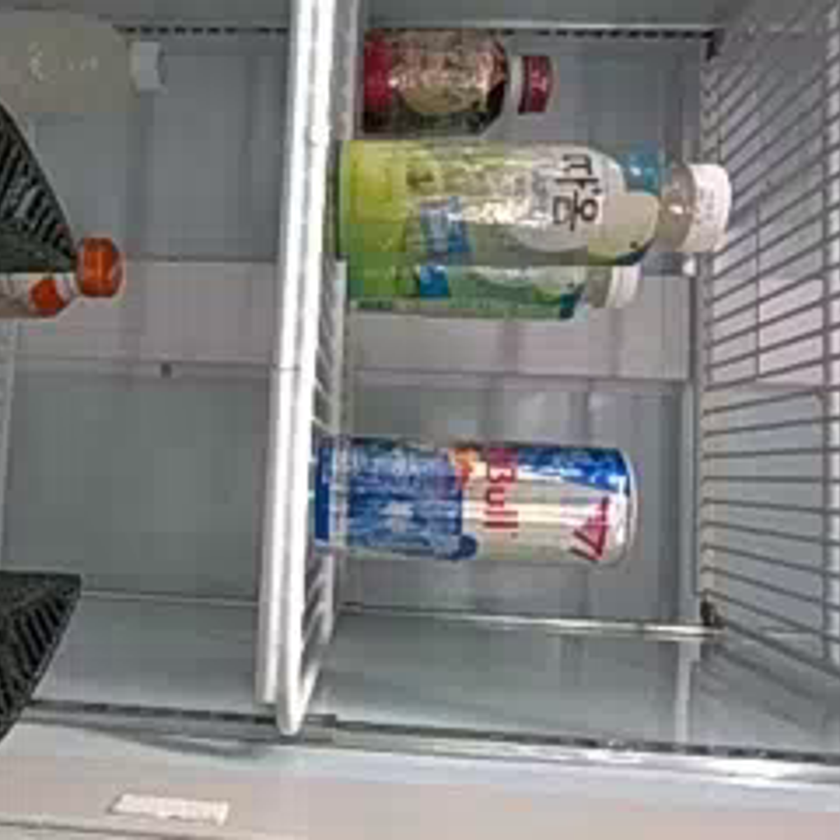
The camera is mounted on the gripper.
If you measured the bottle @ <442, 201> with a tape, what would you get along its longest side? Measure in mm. 172 mm
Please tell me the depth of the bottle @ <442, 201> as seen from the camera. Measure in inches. 13.1 in
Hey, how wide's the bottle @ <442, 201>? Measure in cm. 5.2 cm
